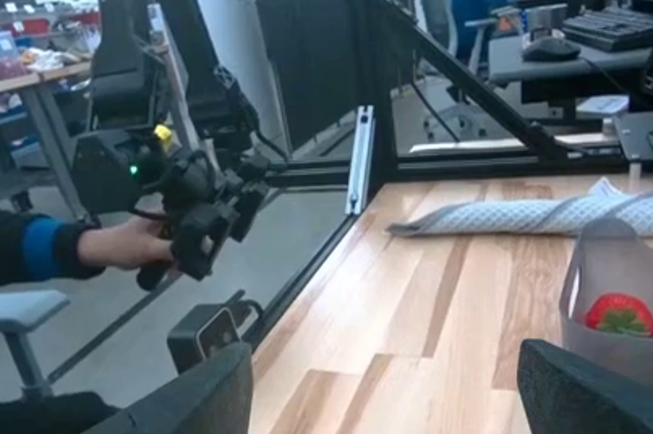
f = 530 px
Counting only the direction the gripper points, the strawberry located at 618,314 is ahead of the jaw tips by 0.20 meters.
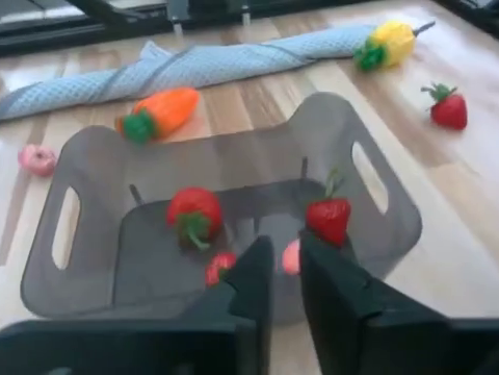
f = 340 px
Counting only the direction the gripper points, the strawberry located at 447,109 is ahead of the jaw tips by 0.23 meters.
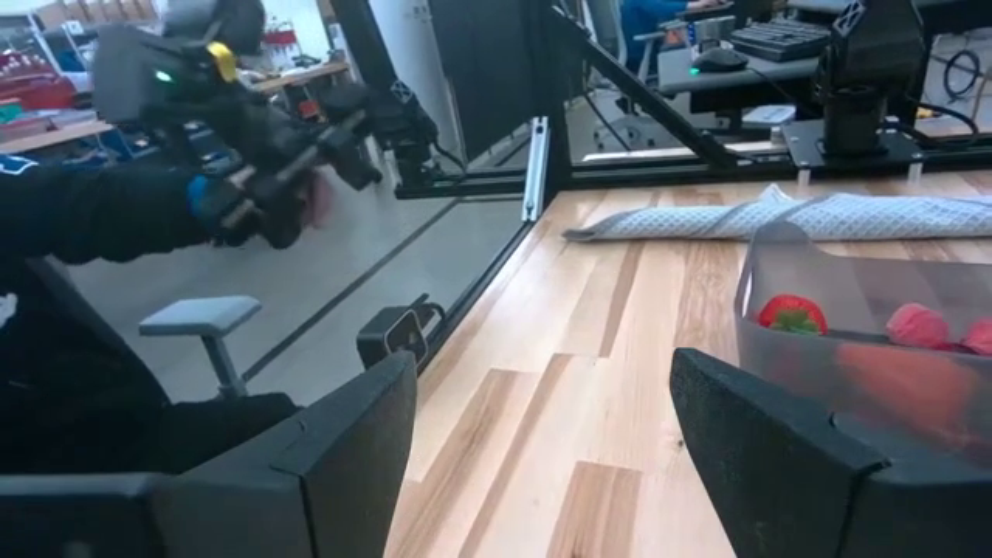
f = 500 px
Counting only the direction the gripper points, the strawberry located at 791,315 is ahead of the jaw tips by 0.20 meters.
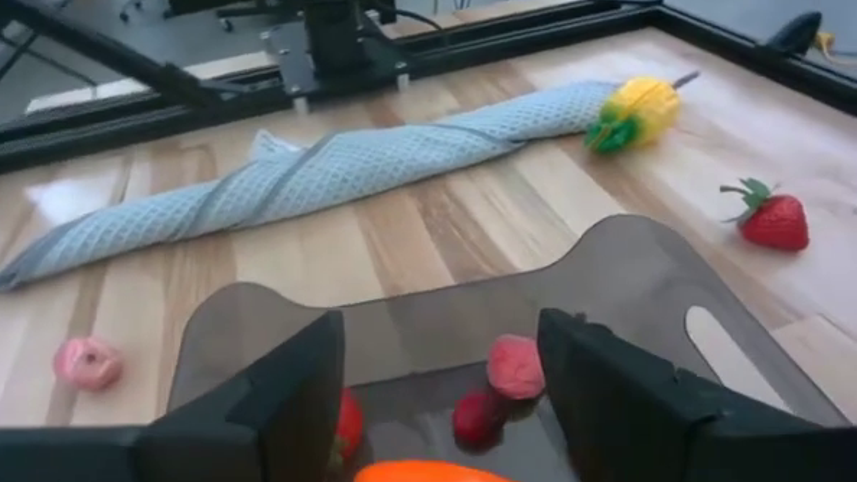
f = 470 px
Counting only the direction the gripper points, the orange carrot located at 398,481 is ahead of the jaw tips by 0.03 meters.
